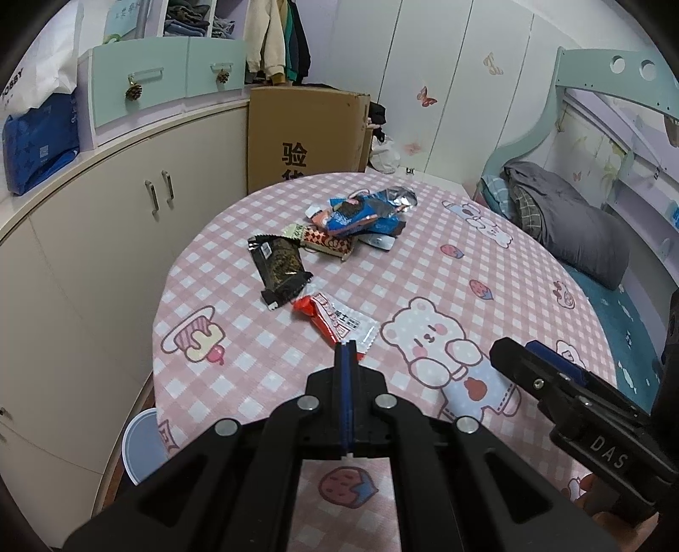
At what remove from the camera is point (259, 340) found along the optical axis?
0.584ft

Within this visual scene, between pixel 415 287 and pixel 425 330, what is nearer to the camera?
pixel 425 330

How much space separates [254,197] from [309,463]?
31.8cm

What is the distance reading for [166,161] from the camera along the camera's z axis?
55.6 centimetres

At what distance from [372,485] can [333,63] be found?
1755 millimetres

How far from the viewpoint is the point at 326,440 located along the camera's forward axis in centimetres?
6.6

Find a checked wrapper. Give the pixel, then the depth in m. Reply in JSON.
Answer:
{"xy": [327, 242], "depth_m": 0.254}

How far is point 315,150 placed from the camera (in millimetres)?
911

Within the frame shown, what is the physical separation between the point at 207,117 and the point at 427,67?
125.0cm

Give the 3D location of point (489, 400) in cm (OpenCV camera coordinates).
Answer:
(11.4, 9.0, 16.3)

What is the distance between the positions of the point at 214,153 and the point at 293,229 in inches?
29.94

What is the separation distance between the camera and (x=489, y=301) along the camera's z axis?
24.5cm

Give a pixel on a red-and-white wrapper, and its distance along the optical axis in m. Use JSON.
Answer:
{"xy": [340, 321], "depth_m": 0.200}

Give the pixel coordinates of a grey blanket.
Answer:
(573, 221)

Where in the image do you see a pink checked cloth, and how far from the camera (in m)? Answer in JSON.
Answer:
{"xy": [425, 263], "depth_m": 0.273}

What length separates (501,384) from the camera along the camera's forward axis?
0.174 m

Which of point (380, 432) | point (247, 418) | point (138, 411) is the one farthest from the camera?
point (138, 411)

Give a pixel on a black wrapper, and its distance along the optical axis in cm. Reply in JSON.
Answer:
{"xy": [280, 270], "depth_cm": 21.1}

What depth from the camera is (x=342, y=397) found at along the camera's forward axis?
0.085 metres

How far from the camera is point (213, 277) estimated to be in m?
0.214

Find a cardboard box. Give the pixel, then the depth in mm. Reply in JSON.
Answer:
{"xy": [306, 132], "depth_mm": 864}

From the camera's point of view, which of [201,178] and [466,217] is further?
[201,178]

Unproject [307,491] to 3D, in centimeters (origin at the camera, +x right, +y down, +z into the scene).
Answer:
(-1.9, 11.4, 11.0)
